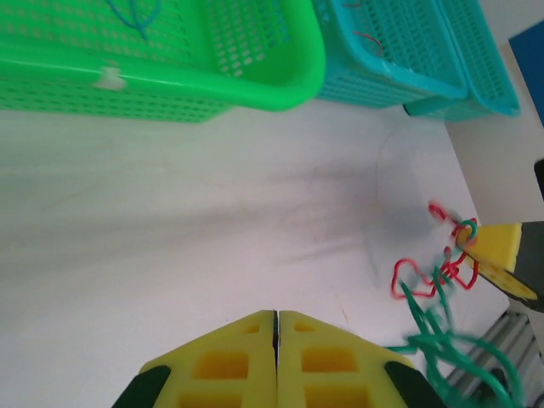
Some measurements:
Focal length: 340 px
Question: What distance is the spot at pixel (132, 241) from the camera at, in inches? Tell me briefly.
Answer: Depth: 8.2 inches.

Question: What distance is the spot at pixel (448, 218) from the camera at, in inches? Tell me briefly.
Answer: Depth: 19.5 inches.

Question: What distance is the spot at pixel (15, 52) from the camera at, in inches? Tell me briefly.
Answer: Depth: 4.2 inches.

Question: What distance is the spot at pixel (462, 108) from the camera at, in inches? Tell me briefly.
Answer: Depth: 19.8 inches.

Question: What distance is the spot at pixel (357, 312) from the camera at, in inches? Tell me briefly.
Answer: Depth: 12.6 inches.

